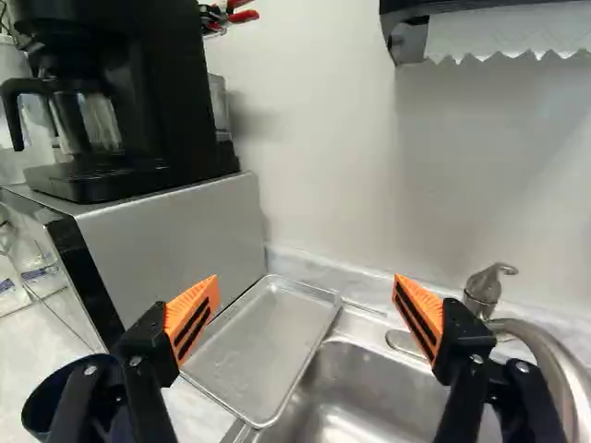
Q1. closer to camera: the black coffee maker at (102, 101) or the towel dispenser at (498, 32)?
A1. The closer one is the towel dispenser.

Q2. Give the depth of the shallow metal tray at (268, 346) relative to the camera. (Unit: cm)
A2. It's about 46.9 cm away.

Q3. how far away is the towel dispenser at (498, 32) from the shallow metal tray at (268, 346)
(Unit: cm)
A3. About 57.3 cm.

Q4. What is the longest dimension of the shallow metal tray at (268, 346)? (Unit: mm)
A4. It comes to about 324 mm.

